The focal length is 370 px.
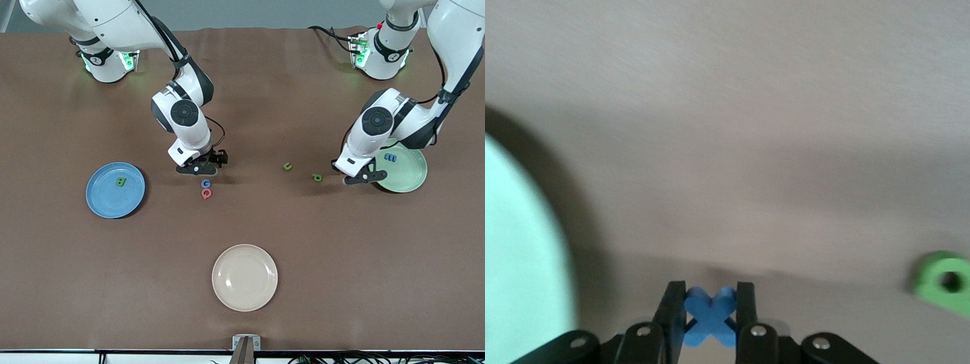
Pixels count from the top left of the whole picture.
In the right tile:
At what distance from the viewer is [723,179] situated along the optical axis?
0.569ft

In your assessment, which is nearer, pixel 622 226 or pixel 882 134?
pixel 882 134

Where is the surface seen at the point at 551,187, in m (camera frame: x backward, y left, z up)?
(-0.185, 0.089, -0.003)

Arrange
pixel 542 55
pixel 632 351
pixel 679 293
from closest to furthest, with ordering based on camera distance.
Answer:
1. pixel 632 351
2. pixel 679 293
3. pixel 542 55

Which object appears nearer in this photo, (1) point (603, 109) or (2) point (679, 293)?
(2) point (679, 293)

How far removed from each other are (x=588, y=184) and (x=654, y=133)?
0.043 meters

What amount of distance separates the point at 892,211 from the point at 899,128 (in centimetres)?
3.8

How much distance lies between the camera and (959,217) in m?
0.163

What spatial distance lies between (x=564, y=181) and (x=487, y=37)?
77 millimetres

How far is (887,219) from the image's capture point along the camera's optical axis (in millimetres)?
167

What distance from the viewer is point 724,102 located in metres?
0.166

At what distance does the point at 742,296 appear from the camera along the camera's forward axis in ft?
0.482

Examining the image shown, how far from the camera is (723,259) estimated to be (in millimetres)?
182

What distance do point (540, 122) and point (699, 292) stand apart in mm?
113

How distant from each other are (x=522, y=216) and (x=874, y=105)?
0.582ft

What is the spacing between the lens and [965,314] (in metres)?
0.164

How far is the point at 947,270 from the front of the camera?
0.530ft

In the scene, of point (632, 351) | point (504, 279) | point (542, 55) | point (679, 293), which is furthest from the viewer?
point (504, 279)

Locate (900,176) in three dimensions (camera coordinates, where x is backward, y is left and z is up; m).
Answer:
(-0.163, -0.078, 0.003)

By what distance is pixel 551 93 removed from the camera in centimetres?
17.6

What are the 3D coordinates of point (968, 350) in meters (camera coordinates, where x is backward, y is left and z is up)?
(-0.175, -0.117, -0.082)

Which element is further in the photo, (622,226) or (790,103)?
(622,226)

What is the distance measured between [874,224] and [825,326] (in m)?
0.057
